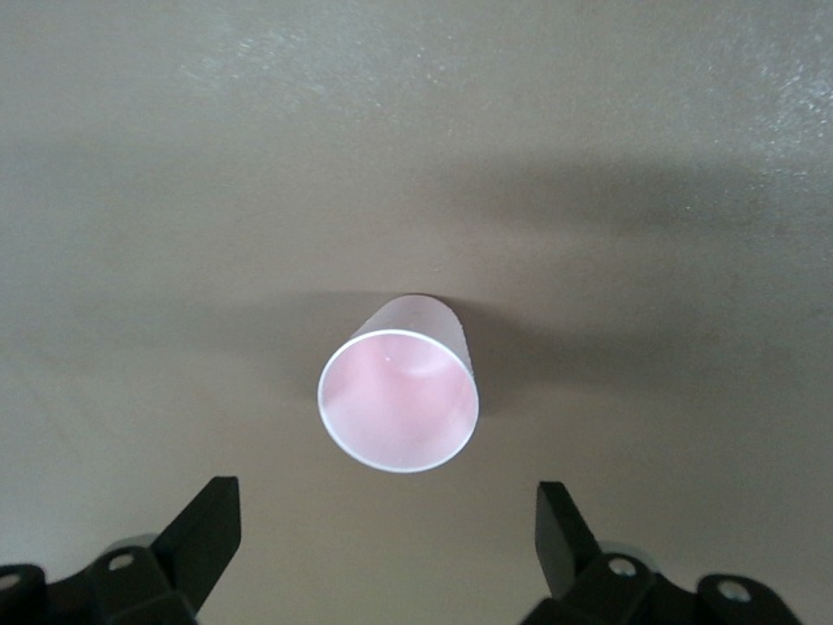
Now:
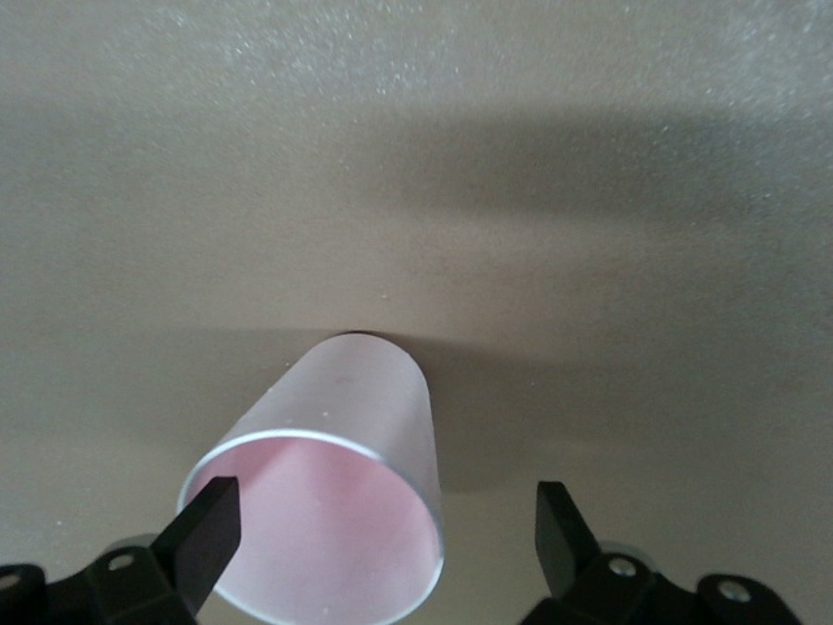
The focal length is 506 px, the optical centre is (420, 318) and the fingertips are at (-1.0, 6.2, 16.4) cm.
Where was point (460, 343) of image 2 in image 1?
[486, 303]
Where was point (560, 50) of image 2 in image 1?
[555, 115]
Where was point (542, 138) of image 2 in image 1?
[543, 169]
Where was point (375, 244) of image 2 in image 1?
[431, 234]
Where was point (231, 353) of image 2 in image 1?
[326, 308]
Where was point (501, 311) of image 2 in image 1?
[514, 282]
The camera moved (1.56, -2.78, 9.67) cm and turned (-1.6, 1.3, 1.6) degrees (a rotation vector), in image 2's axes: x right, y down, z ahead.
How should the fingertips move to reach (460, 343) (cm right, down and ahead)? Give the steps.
In image 1: (486, 303)
Lens distortion: small
With the camera's turn undone = (486, 303) rotated by (1.6, -1.3, -1.6) degrees = (474, 287)
Shift in y = 287 - 343 = -56 px
Pixels from centre = 287 - 318 = -31 px
Depth = (focal length * move down - pixels from centre * move ahead) / shift = (506 * (-2.78) - (-31) * 9.67) / (-56) = (-1406.68 - (-299.77)) / (-56) = -1106.91 / (-56) = 19.8 cm
Right of the camera = (x - centre x) * depth / focal length = (460 - 420) * 19.8 / 506 = 1.6 cm
Down from the camera = (y - centre y) * depth / focal length = (343 - 318) * 19.8 / 506 = 1.0 cm
From the fingertips = (right, down, depth) - fingertips = (1.6, 1.0, 19.8) - (-1.0, 6.2, 16.4) = (2.6, -5.2, 3.4) cm
Would closing now pinch that exact spot? no
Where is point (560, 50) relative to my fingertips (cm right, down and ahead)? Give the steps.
In image 1: (555, 115)
Lens distortion: small
With the camera's turn undone = (555, 115) rotated by (1.6, -1.3, -1.6) degrees = (538, 96)
Shift in y = 96 - 50 = 46 px
Pixels from centre = 96 - 318 = -222 px
Depth = (focal length * move down - pixels from centre * move ahead) / shift = (506 * (-2.78) - (-222) * 9.67) / 46 = (-1406.68 - (-2146.74)) / 46 = 740.06 / 46 = 16.1 cm
Right of the camera = (x - centre x) * depth / focal length = (560 - 420) * 16.1 / 506 = 4.5 cm
Down from the camera = (y - centre y) * depth / focal length = (50 - 318) * 16.1 / 506 = -8.5 cm
From the fingertips = (right, down, depth) - fingertips = (4.5, -8.5, 16.1) - (-1.0, 6.2, 16.4) = (5.5, -14.7, -0.3) cm
Would closing now pinch that exact spot? no
